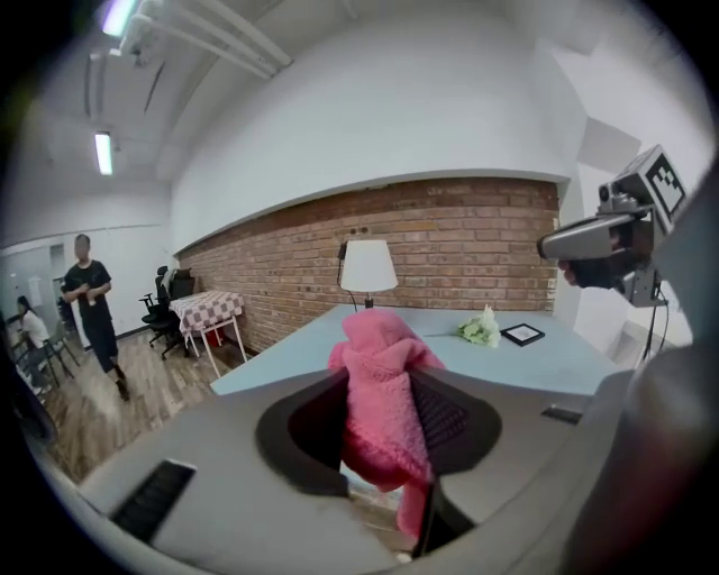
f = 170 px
Operator: Would you say the spot at pixel [478, 188] is behind the spot at pixel [245, 370], depth-wise, from the camera's view? (Y/N)
Robot: Y.
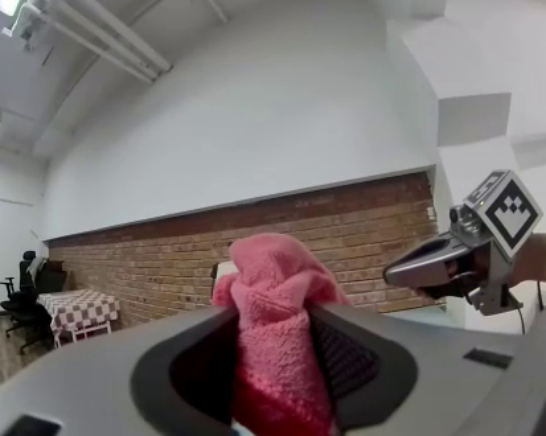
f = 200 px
Operator: Would you say the spot at pixel [399, 72] is behind the spot at pixel [165, 167], depth-wise, from the camera's view? (Y/N)
Robot: N.
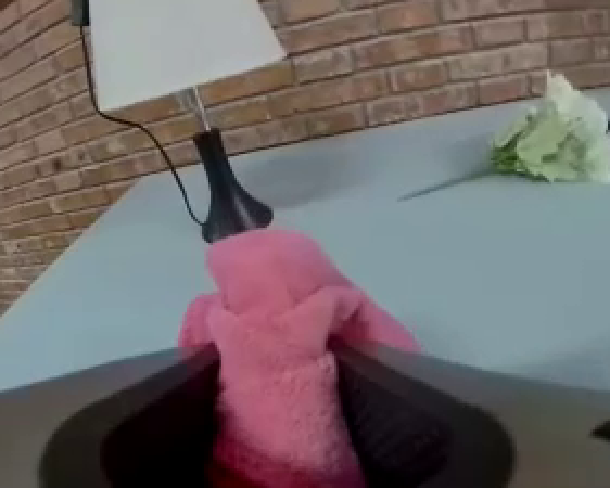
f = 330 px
Operator: Would you say the spot at pixel [68, 267] is behind the spot at pixel [31, 59], depth-wise, from the camera's view? (Y/N)
Robot: N.
